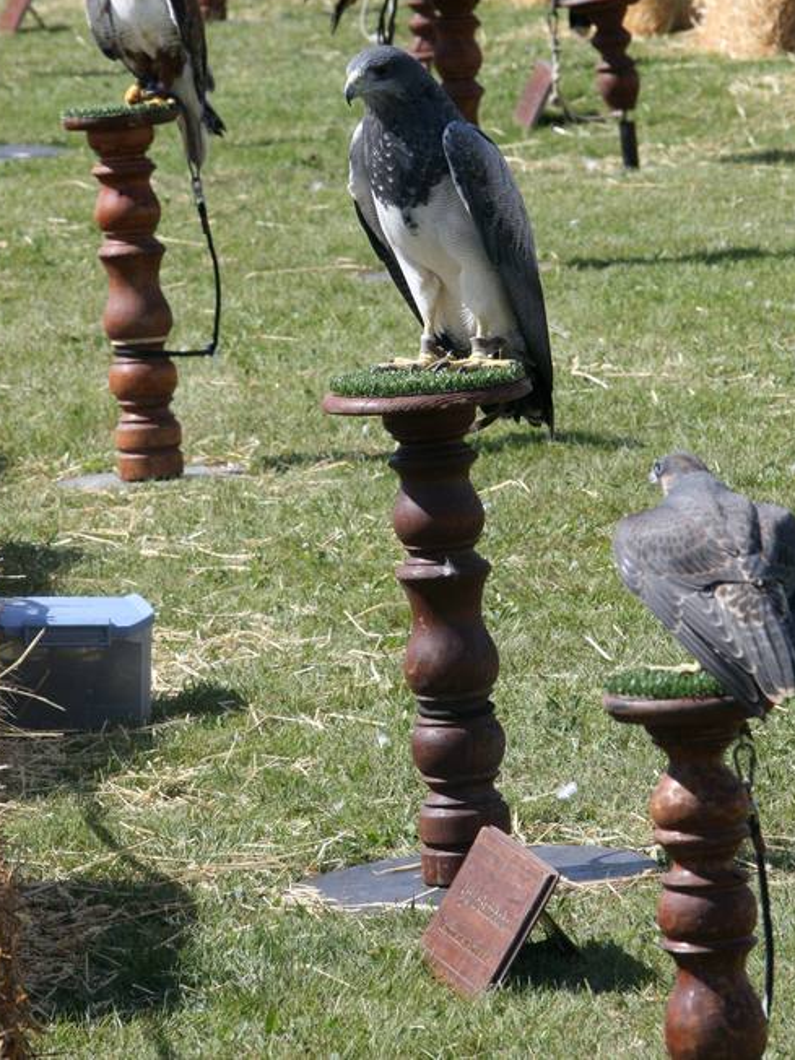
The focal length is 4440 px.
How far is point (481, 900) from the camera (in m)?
8.11
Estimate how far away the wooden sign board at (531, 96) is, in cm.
2407.8
